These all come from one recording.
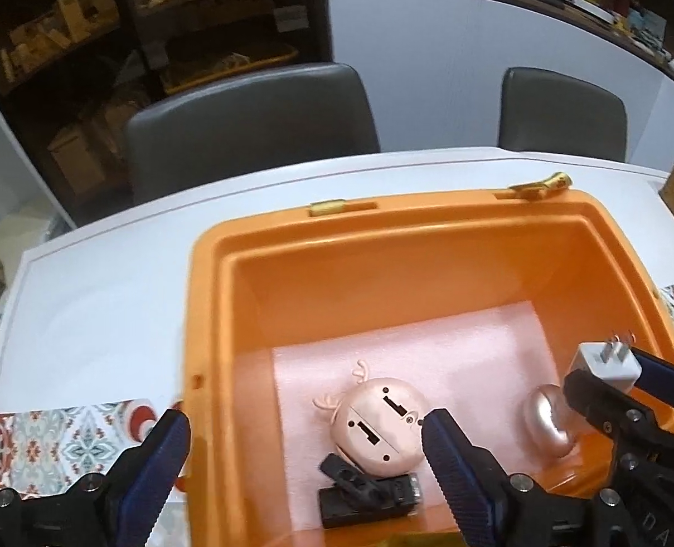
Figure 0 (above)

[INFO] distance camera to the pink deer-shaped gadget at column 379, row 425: 209 mm
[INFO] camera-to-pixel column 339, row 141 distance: 502 mm
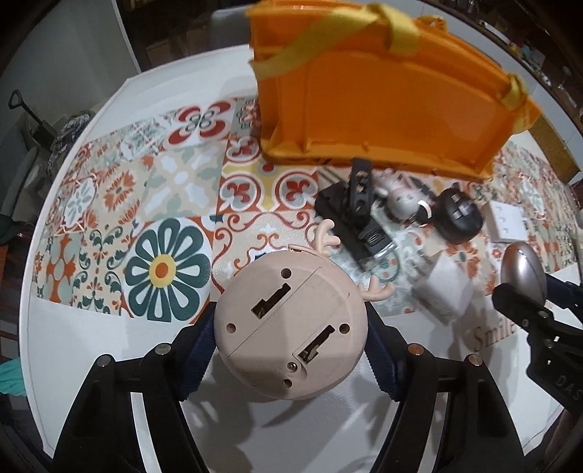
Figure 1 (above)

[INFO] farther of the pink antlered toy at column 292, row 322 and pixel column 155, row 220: pixel column 155, row 220
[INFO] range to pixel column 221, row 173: 205 mm
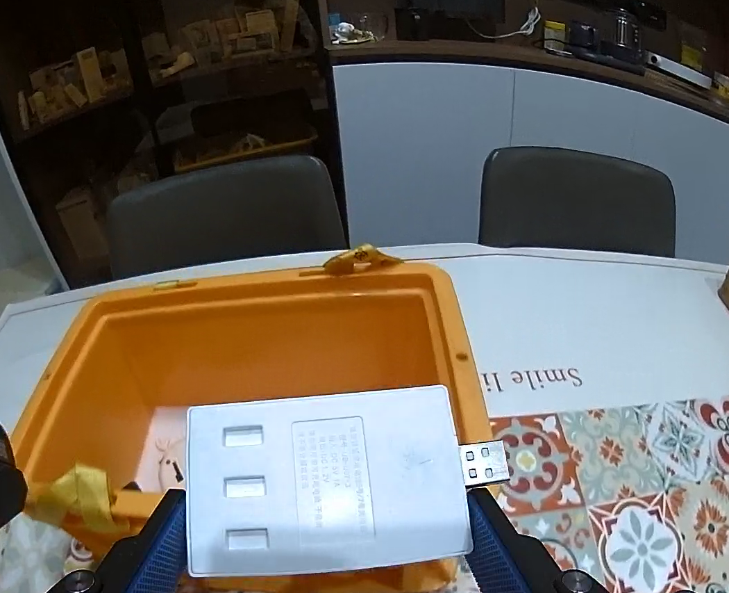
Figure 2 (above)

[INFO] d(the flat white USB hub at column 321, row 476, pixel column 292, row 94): 1318 mm
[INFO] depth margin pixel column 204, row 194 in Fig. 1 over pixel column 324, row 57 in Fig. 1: 93 mm
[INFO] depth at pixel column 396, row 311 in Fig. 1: 154 mm
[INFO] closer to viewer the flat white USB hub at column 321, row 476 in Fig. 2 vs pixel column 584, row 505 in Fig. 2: the flat white USB hub at column 321, row 476 in Fig. 2
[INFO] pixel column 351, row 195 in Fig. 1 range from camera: 140 mm
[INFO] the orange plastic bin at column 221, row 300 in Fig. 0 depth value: 174 mm
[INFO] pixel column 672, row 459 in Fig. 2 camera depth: 321 mm
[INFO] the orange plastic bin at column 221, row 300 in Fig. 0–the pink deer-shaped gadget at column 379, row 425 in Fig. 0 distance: 130 mm
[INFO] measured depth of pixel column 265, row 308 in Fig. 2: 314 mm
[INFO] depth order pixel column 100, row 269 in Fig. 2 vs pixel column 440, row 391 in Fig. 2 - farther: pixel column 100, row 269 in Fig. 2
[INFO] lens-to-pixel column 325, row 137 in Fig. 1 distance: 188 mm
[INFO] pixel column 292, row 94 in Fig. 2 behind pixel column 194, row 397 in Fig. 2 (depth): 843 mm
